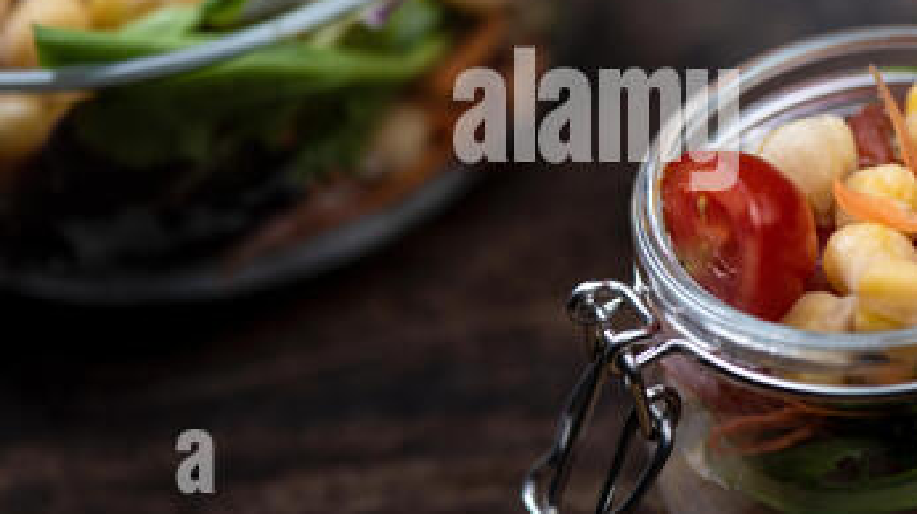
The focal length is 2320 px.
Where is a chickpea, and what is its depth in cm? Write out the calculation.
Position in the image: (812, 157)
Endpoints: (796, 120), (830, 221)
Apparent span = sqrt((830 - 796)^2 + (221 - 120)^2) = 107 px
Actual span: about 1.4 cm
Depth = focal length * actual span / apparent span = 2320 * 1.4 / 107 = 30.4 cm
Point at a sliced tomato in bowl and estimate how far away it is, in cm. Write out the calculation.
Position in the image: (740, 231)
Endpoints: (679, 160), (796, 300)
Apparent span = sqrt((796 - 679)^2 + (300 - 160)^2) = 182 px
Actual span: about 2.2 cm
Depth = focal length * actual span / apparent span = 2320 * 2.2 / 182 = 28.0 cm
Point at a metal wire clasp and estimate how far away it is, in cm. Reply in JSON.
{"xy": [605, 361], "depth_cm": 28.8}
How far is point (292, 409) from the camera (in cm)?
37.4
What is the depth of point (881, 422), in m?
0.281
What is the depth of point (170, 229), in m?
0.379
